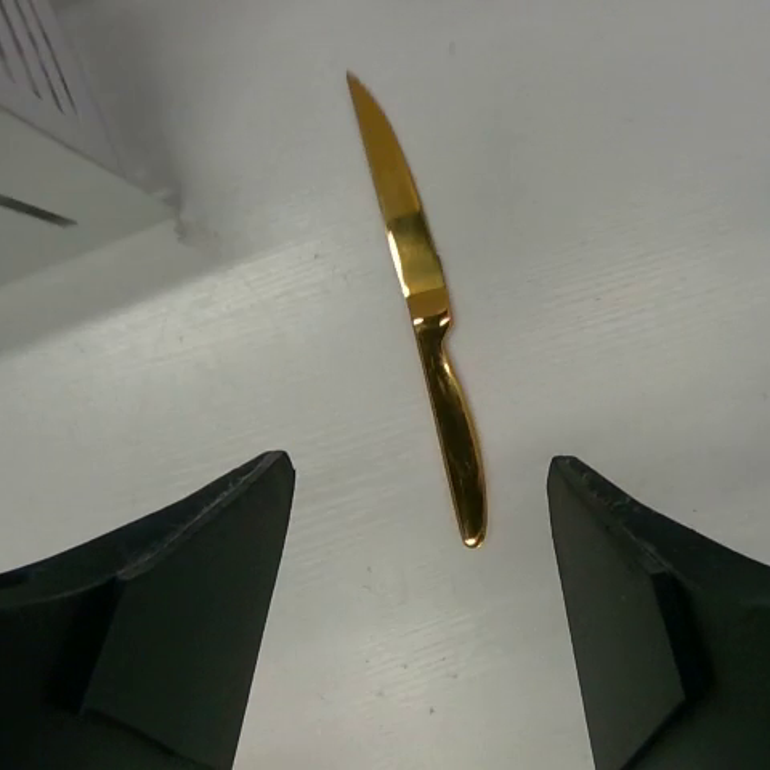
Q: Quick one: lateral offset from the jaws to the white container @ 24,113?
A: Left: 10.5 cm.
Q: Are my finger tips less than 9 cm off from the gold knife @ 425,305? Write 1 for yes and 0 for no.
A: 0
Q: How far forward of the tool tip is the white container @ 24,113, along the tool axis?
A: Roughly 7.9 cm.
